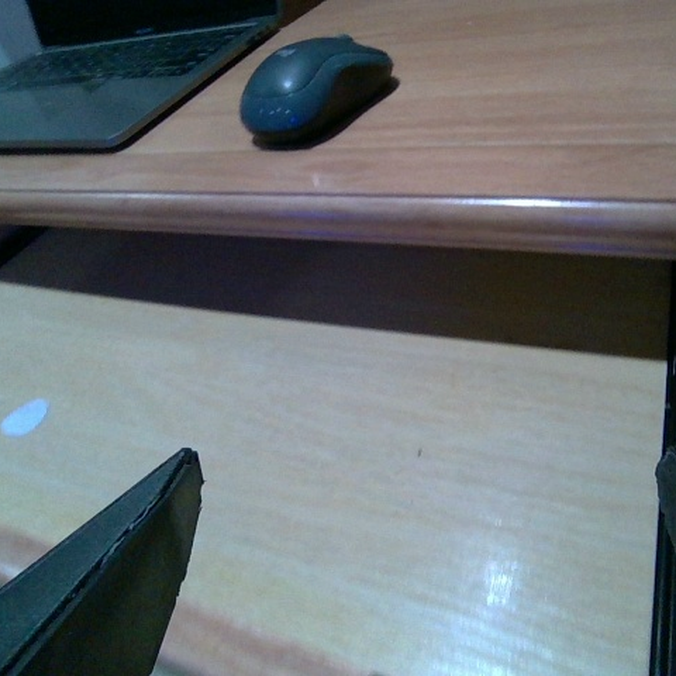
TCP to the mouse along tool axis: 9.3 inches
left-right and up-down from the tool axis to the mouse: left: 1.6 inches, then up: 1.7 inches
